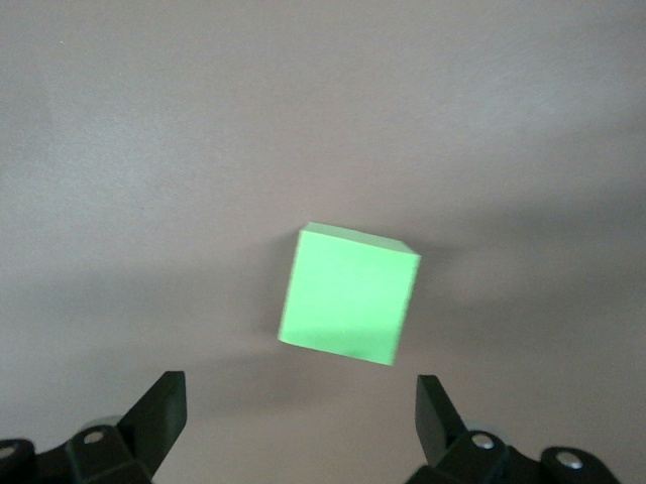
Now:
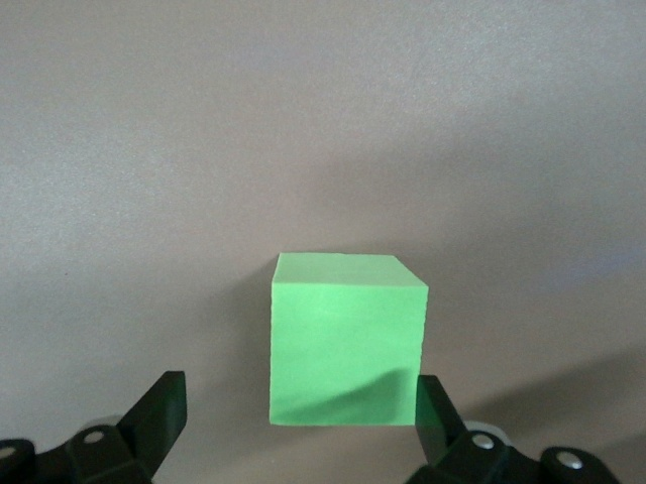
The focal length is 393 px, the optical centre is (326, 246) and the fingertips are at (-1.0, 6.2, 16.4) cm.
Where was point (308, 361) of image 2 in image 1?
[319, 296]
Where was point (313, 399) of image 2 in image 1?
[317, 328]
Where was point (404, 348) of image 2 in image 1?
[392, 299]
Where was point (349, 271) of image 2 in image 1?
[361, 238]
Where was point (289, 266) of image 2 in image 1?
[315, 227]
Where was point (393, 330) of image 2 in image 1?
[387, 284]
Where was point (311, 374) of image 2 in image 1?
[319, 307]
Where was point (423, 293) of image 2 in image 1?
[415, 260]
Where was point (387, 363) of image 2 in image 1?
[378, 309]
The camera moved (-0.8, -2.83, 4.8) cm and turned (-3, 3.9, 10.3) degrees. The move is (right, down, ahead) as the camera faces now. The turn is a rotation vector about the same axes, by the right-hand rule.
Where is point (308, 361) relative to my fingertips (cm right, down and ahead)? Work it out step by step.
Match in image 1: (319, 296)
Lens distortion: small
With the camera's turn undone = (319, 296) rotated by (3, -3.9, -10.3) degrees = (300, 278)
Disparity in y = 278 − 361 = -83 px
Pixels from centre = 278 − 246 = 32 px
Depth = (focal length × move down − pixels from centre × move ahead) / disparity = (393 × (-2.83) − 32 × 4.8) / (-83) = (-1112.19 − 153.6) / (-83) = -1265.79 / (-83) = 15.3 cm
Right of the camera = (x − centre x) × depth / focal length = (308 − 326) × 15.3 / 393 = -0.7 cm
Down from the camera = (y − centre y) × depth / focal length = (361 − 246) × 15.3 / 393 = 4.5 cm
Offset = (right, down, depth) − fingertips = (-0.7, 4.5, 15.3) − (-1.0, 6.2, 16.4) = (0.3, -1.7, -1.1) cm
Is that point where the fingertips would close? no
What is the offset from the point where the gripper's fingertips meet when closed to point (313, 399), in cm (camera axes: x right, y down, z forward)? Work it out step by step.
Match in image 1: (317, 328)
Lens distortion: small
With the camera's turn undone = (317, 328) rotated by (3, -3.9, -10.3) degrees = (303, 310)
Disparity in y = 310 − 399 = -89 px
Pixels from centre = 310 − 246 = 64 px
Depth = (focal length × move down − pixels from centre × move ahead) / disparity = (393 × (-2.83) − 64 × 4.8) / (-89) = (-1112.19 − 307.2) / (-89) = -1419.39 / (-89) = 15.9 cm
Right of the camera = (x − centre x) × depth / focal length = (313 − 326) × 15.9 / 393 = -0.5 cm
Down from the camera = (y − centre y) × depth / focal length = (399 − 246) × 15.9 / 393 = 6.2 cm
Offset = (right, down, depth) − fingertips = (-0.5, 6.2, 15.9) − (-1.0, 6.2, 16.4) = (0.5, 0.0, -0.5) cm
Is that point where the fingertips would close? yes
